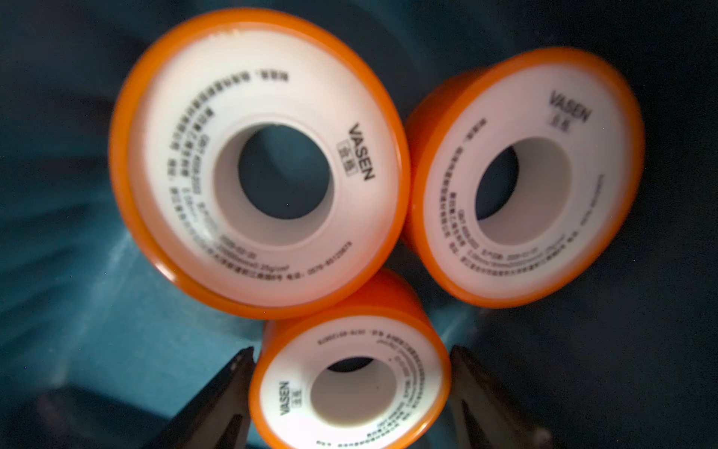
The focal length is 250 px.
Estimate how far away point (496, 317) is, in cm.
11.0
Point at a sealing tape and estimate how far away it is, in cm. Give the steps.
Pixel: (243, 70)
Edges: (156, 266), (361, 61)
Size in pixels = √((361 − 156)² + (266 − 61)²) = 290 px
Actual size ≈ 6.8 cm
Distance from the camera = focal length × actual size ÷ size in pixels = 250 × 6.8 ÷ 290 = 5.9 cm
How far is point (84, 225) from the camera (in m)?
0.08
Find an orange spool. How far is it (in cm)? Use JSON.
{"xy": [377, 406], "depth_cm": 9.0}
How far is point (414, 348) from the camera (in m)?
0.08
